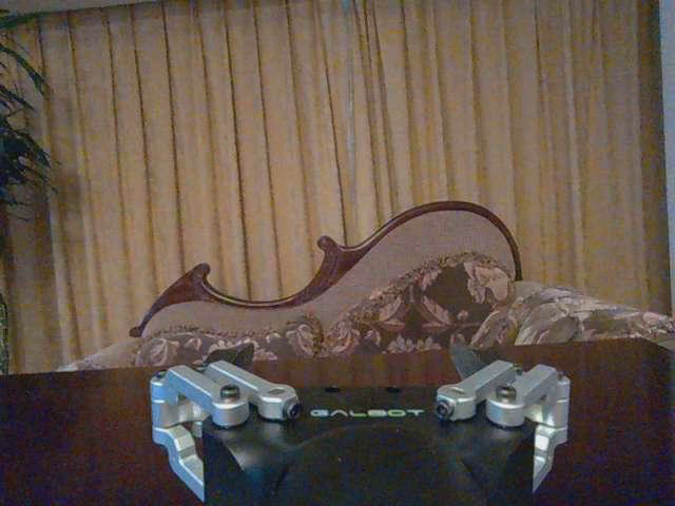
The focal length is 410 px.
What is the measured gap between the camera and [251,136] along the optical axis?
225.0cm

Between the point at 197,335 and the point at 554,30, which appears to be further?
the point at 554,30

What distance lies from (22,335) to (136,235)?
915 millimetres

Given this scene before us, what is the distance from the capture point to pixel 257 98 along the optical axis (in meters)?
2.234

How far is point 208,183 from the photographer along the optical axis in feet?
7.464

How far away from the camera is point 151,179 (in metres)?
2.301

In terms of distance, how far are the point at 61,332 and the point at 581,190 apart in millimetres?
2987

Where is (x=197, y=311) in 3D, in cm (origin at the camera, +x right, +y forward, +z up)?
(-57.4, 174.7, -23.5)

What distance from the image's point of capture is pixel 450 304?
1.444m

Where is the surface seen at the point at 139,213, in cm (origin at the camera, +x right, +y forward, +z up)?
(-109.0, 231.6, 24.2)

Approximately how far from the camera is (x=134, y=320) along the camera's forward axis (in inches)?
93.32

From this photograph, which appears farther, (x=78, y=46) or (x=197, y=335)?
(x=78, y=46)

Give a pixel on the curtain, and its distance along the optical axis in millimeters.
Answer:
[349, 136], 2215 millimeters

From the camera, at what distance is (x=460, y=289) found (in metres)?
1.448

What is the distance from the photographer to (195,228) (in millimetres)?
2302

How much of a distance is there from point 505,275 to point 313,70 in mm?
1486

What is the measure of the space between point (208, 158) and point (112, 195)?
595mm
